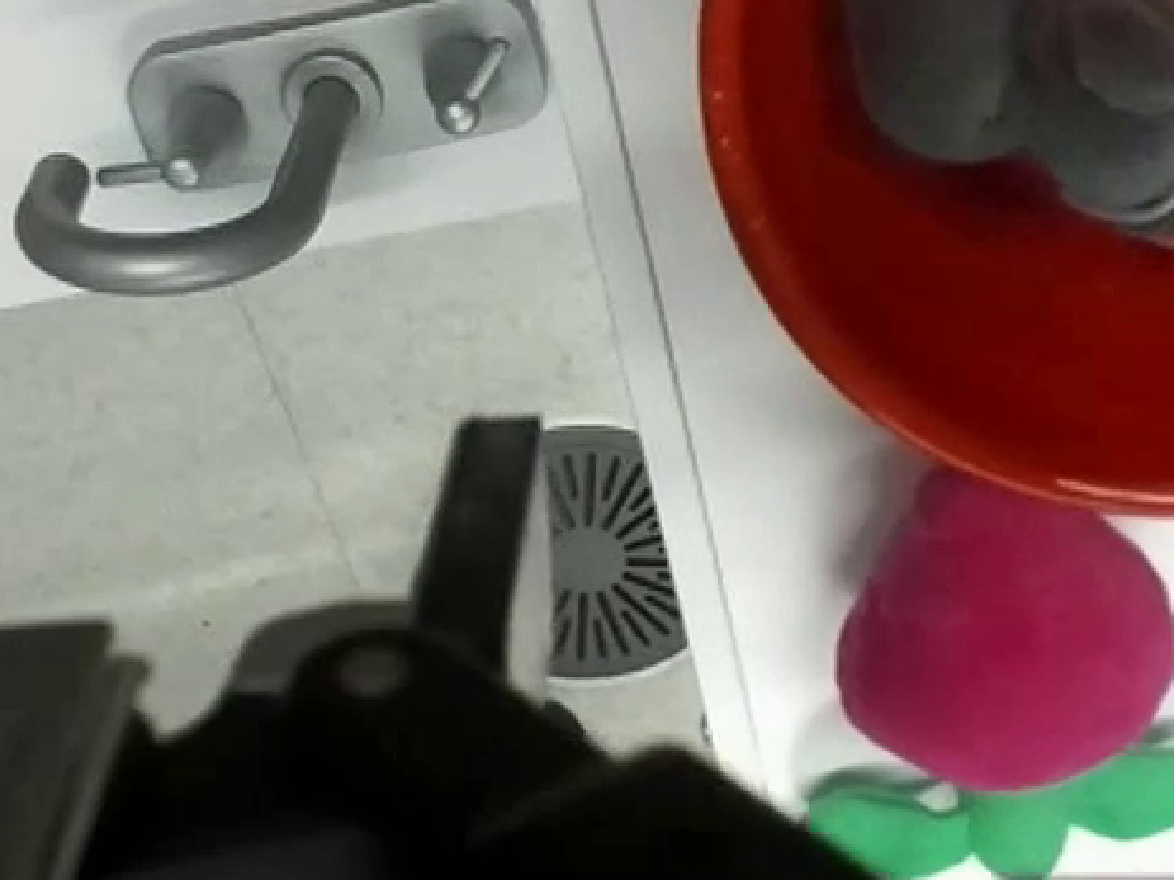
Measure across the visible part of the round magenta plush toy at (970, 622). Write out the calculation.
True size ~ 5.9 cm
Opposite edges: (867, 571), (1155, 715)
Size in the image = sqrt((1155 - 867)**2 + (715 - 571)**2) = 322 px
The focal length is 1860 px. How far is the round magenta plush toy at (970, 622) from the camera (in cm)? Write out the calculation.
Distance = focal length * true size / size in the image = 1860 * 5.9 / 322 = 34.1 cm
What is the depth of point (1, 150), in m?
0.722
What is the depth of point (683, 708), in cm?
143.0
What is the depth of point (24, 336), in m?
1.265
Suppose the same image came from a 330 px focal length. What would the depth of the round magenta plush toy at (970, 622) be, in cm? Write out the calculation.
Distance = focal length * true size / size in the image = 330 * 5.9 / 322 = 6.0 cm
